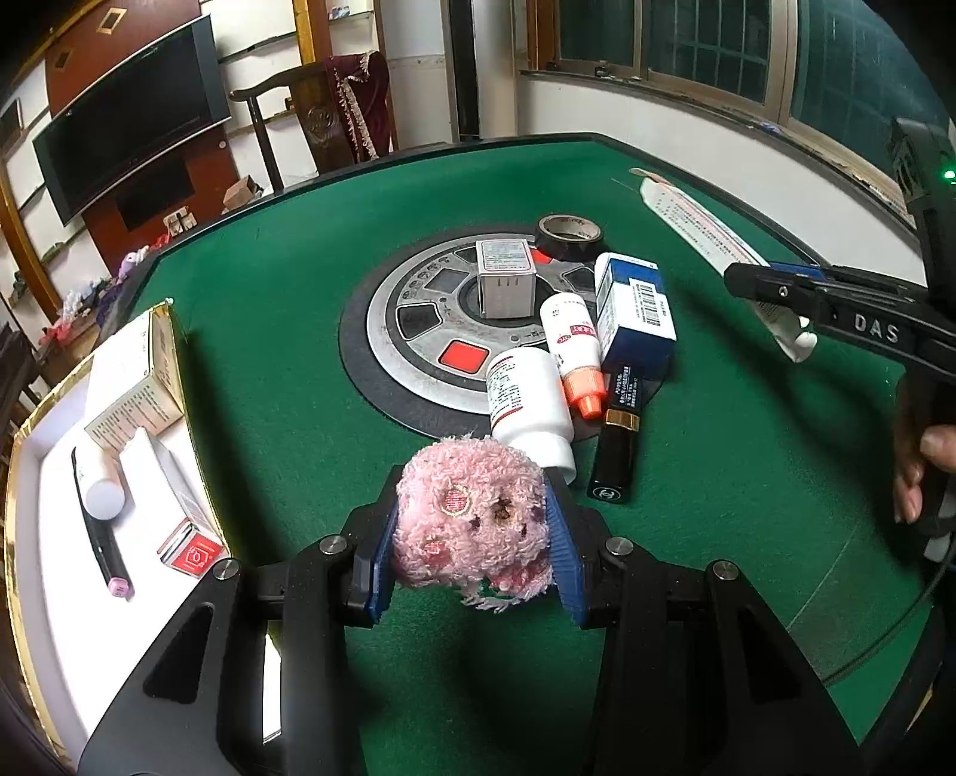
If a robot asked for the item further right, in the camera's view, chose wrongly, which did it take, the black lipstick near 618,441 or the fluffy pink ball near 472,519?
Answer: the fluffy pink ball
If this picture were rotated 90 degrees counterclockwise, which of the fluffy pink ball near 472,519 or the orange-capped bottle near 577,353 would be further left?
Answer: the orange-capped bottle
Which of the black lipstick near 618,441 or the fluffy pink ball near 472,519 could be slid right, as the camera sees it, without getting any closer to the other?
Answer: the black lipstick
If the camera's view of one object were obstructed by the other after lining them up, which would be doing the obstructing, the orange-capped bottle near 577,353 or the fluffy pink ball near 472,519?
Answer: the fluffy pink ball
